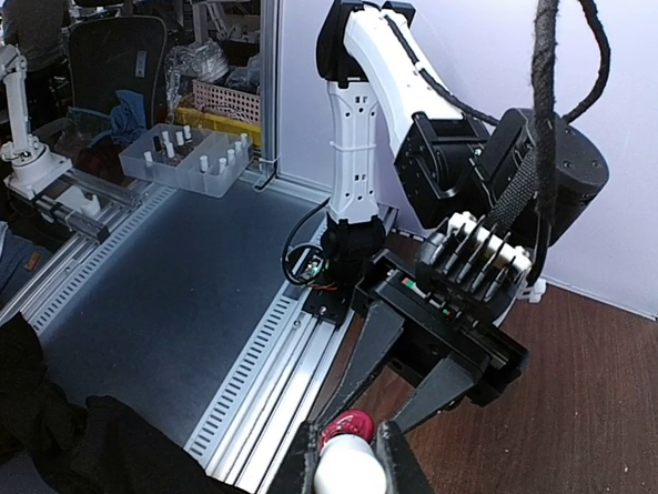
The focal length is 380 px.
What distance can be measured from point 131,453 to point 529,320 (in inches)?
26.17

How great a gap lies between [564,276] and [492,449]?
1.459 ft

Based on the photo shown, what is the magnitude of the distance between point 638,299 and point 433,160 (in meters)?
0.780

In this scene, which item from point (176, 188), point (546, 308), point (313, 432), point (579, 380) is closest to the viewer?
point (313, 432)

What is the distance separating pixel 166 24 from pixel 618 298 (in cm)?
153.2

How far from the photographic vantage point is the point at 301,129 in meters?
0.736

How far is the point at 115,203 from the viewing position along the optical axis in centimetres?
74.1

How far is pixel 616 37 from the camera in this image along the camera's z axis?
39.2 centimetres

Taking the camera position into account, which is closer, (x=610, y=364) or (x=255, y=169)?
(x=610, y=364)

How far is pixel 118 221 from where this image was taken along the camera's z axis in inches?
27.81

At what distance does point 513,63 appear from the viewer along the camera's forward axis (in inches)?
19.65

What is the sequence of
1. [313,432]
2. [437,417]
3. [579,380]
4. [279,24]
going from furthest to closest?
[279,24], [579,380], [437,417], [313,432]

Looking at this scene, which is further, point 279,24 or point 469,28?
point 279,24

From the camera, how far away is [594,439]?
0.446 meters

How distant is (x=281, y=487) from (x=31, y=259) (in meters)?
0.976

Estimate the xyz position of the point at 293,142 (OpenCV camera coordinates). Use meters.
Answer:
(-0.075, -0.217, 0.765)

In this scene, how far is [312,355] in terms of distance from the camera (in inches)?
21.49

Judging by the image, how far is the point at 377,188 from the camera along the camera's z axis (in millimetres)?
784

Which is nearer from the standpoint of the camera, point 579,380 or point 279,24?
point 579,380

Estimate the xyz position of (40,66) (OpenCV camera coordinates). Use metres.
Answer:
(-1.894, -1.156, 1.751)

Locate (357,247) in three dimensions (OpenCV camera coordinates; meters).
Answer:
(0.041, 0.000, 0.536)

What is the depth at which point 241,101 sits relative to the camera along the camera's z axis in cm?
84.3

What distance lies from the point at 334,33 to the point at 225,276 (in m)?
0.429
